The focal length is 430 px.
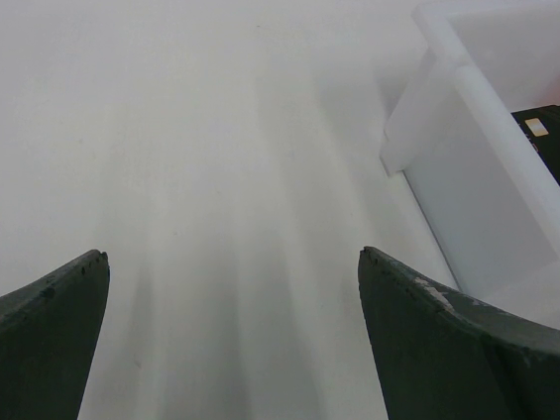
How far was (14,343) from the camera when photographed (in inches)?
3.15

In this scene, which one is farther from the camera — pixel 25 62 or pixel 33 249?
pixel 25 62

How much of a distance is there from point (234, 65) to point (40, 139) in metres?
0.125

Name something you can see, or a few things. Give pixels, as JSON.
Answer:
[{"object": "clear bin", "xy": [457, 156]}]

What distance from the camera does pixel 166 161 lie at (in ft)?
0.759

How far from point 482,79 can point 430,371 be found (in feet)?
0.409

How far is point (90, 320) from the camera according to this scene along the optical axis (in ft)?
0.406

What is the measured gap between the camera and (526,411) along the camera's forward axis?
67 millimetres

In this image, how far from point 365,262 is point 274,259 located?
75mm

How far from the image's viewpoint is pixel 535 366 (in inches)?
2.55

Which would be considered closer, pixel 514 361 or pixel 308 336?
pixel 514 361

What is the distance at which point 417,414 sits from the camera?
104 millimetres

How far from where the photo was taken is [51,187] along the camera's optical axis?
0.706ft

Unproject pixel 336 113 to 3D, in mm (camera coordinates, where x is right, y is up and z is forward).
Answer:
(33, 58, 261)

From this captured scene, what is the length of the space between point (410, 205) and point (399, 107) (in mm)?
52

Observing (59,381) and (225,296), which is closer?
(59,381)

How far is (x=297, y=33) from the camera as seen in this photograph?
0.957 ft

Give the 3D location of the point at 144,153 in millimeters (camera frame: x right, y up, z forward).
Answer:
(-76, 32, 232)
